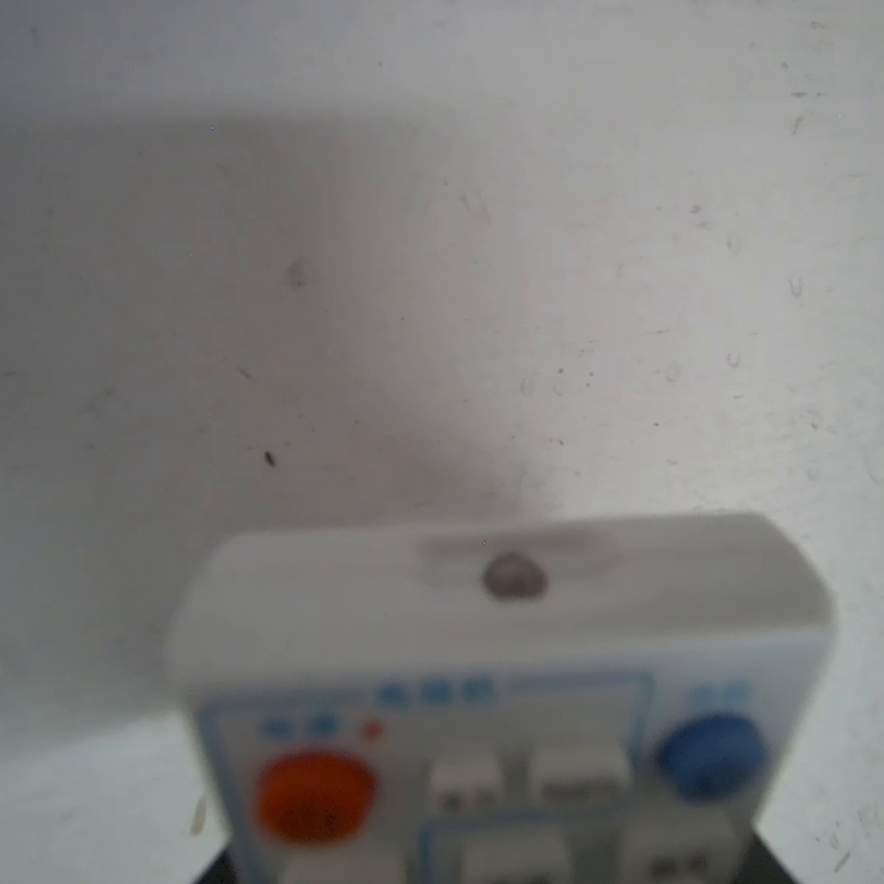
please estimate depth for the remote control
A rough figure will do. 5 cm
